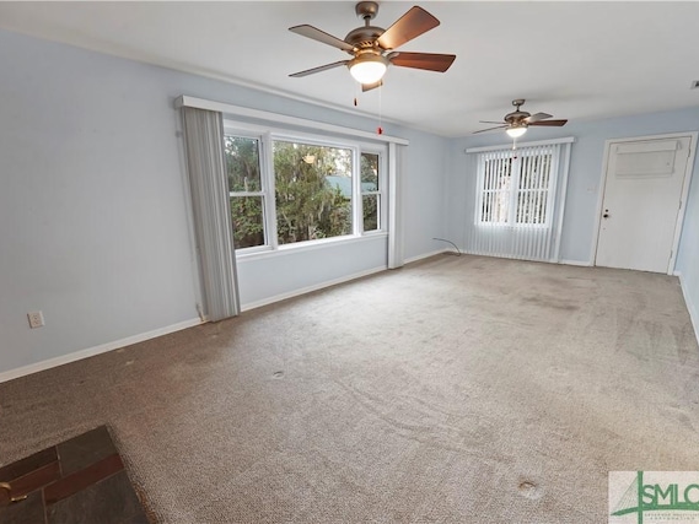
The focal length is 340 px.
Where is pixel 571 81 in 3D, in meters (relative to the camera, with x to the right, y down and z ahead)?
(2.22, -1.81, 3.42)

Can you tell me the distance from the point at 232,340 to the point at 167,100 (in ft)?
7.09

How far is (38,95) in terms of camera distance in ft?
7.43

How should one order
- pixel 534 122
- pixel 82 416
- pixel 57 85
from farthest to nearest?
pixel 534 122 > pixel 57 85 > pixel 82 416

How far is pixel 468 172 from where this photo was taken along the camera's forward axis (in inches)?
260

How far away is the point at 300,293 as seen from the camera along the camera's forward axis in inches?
168

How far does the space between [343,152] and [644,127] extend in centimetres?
437

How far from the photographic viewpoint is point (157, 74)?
278cm

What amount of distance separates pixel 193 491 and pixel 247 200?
9.31 feet

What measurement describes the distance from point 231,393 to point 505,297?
128 inches

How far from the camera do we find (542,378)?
7.64 ft

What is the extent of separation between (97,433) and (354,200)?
3.97 metres

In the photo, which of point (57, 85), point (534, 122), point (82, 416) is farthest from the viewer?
point (534, 122)

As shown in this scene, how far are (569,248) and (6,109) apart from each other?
7025 mm

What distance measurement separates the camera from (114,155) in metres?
2.62

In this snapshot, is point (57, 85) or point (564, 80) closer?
point (57, 85)

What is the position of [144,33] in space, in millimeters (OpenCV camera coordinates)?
(-1399, -1557, 2255)

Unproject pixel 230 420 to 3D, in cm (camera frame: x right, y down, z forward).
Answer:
(-69, 92, 193)

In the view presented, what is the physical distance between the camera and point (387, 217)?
548 cm

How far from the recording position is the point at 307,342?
2.91m

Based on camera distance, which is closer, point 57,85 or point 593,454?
point 593,454

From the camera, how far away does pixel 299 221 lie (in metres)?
4.35

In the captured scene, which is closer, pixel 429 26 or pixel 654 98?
pixel 429 26
